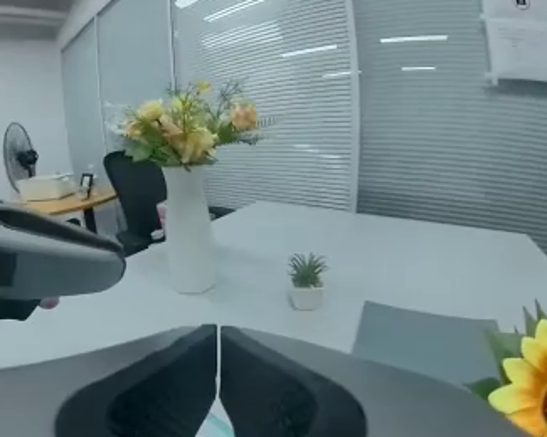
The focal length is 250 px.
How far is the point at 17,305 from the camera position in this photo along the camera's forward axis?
10.4 centimetres

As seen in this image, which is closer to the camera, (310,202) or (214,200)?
(310,202)

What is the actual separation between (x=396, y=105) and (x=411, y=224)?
1.582 feet

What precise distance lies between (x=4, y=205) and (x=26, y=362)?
299 mm

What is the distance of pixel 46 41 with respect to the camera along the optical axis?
178.1cm

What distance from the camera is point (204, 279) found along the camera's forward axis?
447mm

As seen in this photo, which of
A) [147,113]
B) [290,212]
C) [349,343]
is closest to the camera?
[147,113]

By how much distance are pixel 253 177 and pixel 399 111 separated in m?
0.739

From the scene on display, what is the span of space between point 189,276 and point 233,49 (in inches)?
47.26

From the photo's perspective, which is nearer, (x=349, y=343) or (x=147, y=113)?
(x=147, y=113)

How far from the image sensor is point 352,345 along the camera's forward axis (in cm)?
33.6

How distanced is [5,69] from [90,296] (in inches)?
125.27

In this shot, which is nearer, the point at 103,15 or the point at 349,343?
the point at 349,343

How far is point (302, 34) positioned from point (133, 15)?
1.360 m

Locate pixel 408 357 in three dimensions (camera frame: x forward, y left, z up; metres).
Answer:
(0.290, -0.173, -0.173)

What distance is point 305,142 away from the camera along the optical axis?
1.124m

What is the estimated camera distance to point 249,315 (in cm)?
39.8

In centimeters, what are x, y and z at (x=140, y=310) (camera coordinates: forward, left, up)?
(38.6, 22.3, -16.2)

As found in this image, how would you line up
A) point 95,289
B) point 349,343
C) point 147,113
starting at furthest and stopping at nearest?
point 349,343
point 147,113
point 95,289

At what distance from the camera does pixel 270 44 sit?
1048 mm

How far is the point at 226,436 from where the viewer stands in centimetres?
19.0

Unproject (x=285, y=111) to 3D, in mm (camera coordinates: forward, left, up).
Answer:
(1123, -64, 493)

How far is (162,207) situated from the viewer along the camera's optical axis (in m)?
1.259
